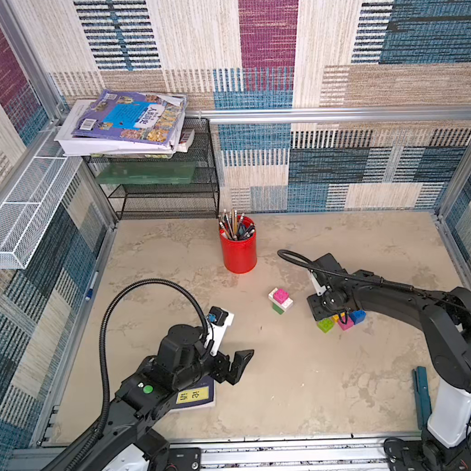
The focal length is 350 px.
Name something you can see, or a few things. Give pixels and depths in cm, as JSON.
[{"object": "dark blue notebook", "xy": [201, 393], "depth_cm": 83.1}, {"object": "red pencil cup", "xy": [239, 257], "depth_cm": 103.9}, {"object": "stack of books", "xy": [117, 123], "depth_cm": 81.3}, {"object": "green tray on shelf", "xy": [111, 172], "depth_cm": 102.6}, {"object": "pencils in cup", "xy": [232, 225], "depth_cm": 102.2}, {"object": "black wire shelf", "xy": [185, 155], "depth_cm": 85.7}]
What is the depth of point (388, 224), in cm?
121.6
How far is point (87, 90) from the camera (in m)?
0.908
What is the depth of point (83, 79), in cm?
88.4
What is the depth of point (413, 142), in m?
1.064
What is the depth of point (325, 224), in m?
1.220
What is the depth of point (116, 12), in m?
0.769
